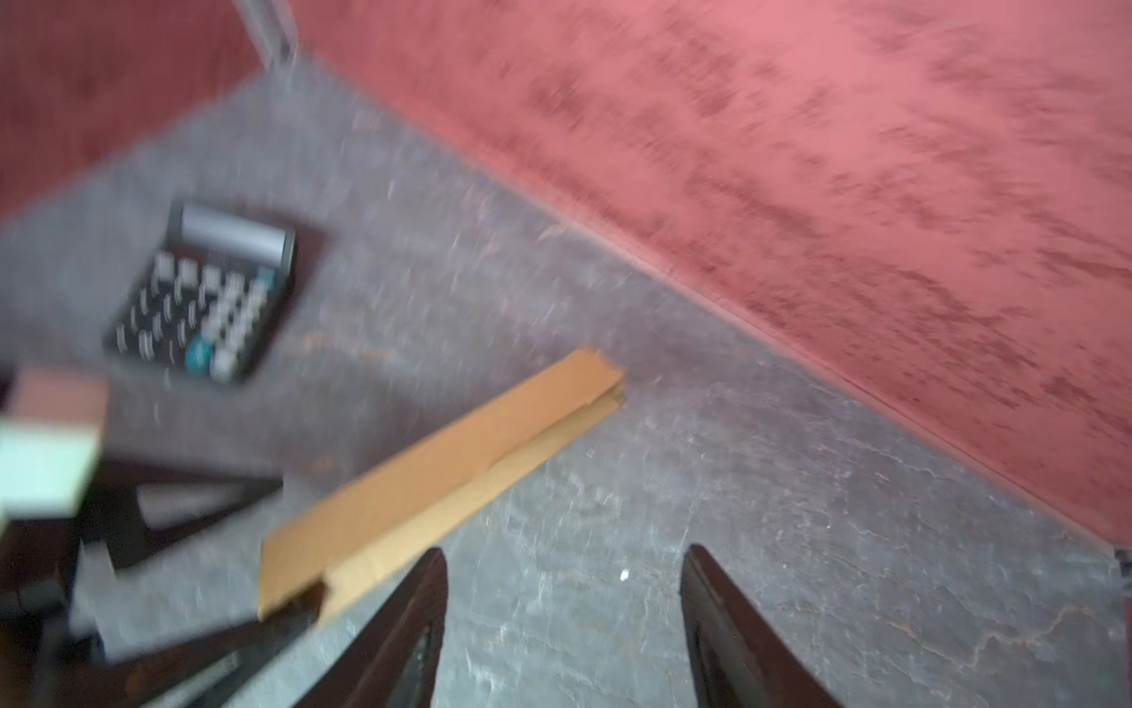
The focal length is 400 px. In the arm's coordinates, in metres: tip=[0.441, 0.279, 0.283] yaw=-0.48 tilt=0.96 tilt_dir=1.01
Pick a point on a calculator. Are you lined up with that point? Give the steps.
Calculator: pixel (210, 291)
Going straight down, the gripper lands at: (518, 571)
Error right in the picture ~ -0.282 m
Error up in the picture ~ 0.208 m
Picture right, in the arm's axes = (cos(yaw), sin(yaw)) = (cos(-0.48), sin(-0.48)) = (0.887, -0.462)
Picture up, in the arm's axes = (-sin(yaw), cos(yaw)) = (0.462, 0.887)
Move = error right * picture right + error up * picture up = -0.282 * (0.887, -0.462) + 0.208 * (0.462, 0.887) = (-0.154, 0.315) m
New position = tip + move = (0.441, 0.279) + (-0.154, 0.315) = (0.287, 0.594) m
Distance to move = sqrt((-0.154)**2 + 0.315**2) = 0.351 m
Lined up (within 0.02 m)? 0.351 >= 0.02, so no
